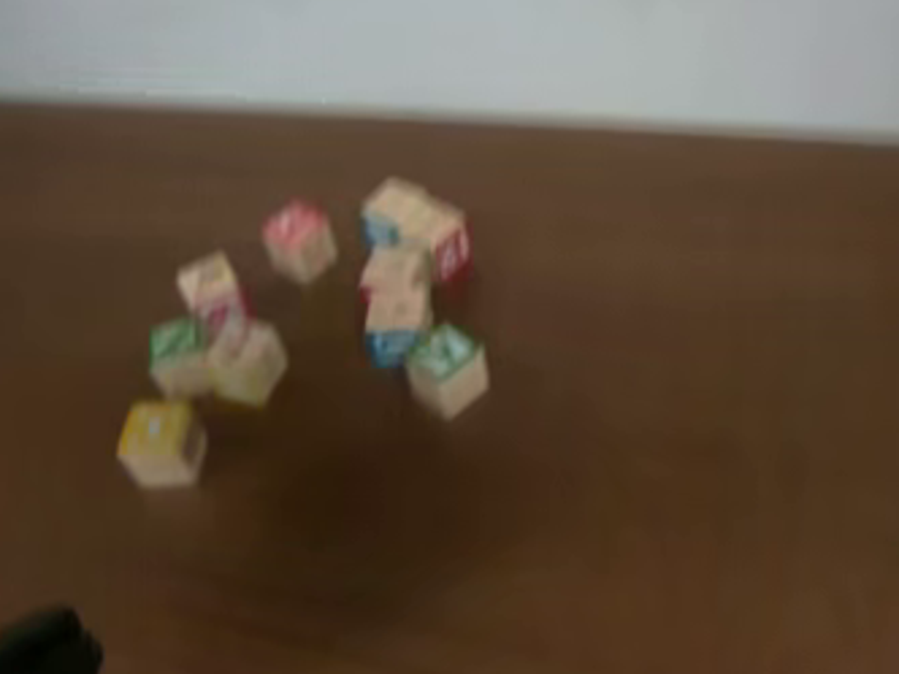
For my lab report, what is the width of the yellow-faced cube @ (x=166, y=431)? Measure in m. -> Roughly 0.040 metres.
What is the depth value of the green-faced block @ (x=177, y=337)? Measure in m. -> Roughly 0.484 metres.
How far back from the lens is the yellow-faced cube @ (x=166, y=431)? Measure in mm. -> Roughly 440 millimetres.
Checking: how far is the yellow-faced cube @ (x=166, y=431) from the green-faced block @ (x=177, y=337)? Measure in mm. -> Roughly 66 millimetres.
